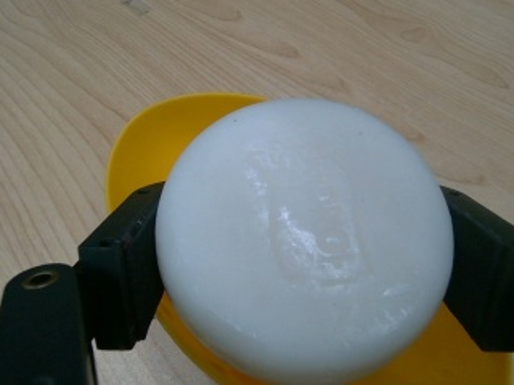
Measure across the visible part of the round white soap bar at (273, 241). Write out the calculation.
Physical size: about 6.4 cm
Edge pixels: (156, 241), (452, 241)
Size in pixels = 452 - 156 = 296 px
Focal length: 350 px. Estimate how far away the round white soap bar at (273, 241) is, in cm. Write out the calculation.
Depth = focal length * physical size / size in pixels = 350 * 6.4 / 296 = 7.6 cm
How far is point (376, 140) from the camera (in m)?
0.081
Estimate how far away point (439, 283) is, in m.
0.071
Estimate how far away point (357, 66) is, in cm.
19.4
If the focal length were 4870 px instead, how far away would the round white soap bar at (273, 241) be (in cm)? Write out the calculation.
Depth = focal length * physical size / size in pixels = 4870 * 6.4 / 296 = 105.3 cm
